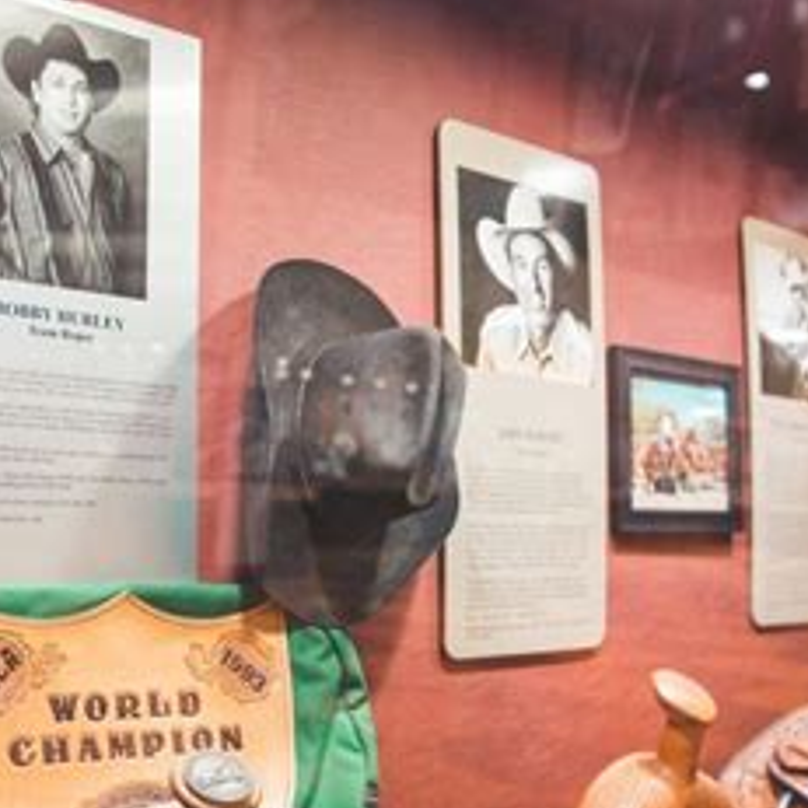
### wondering how long the black cowboy hat at column 344, row 445 is
Approximately 0.33 metres

### How much is the width of the framed photo of bull rider at column 673, row 445?
Approximately 0.17 metres

### What is the depth value of the black cowboy hat at column 344, row 445?
Approximately 1.36 metres

### Please report the distance between the lens and the framed photo of bull rider at column 673, row 445.
Approximately 1.91 metres

